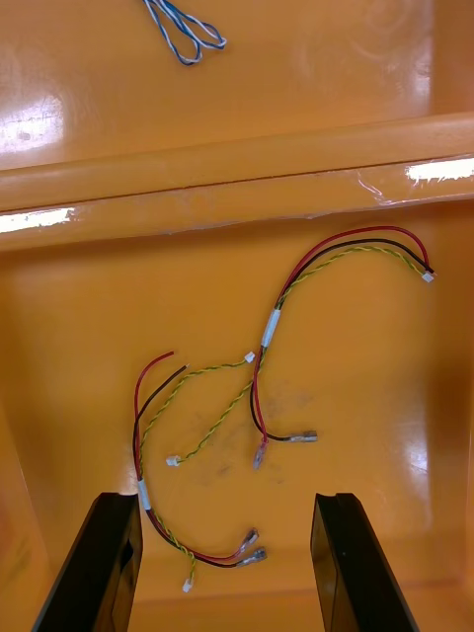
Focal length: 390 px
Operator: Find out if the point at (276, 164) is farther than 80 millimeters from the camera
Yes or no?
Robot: Yes.
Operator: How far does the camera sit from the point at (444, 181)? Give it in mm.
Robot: 150 millimeters.
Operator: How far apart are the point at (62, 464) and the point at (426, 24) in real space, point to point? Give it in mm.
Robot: 329 millimeters.
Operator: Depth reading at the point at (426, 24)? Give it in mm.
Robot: 191 millimeters.
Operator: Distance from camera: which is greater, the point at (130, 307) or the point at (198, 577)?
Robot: The point at (198, 577).
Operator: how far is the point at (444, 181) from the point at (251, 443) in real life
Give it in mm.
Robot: 184 millimeters.
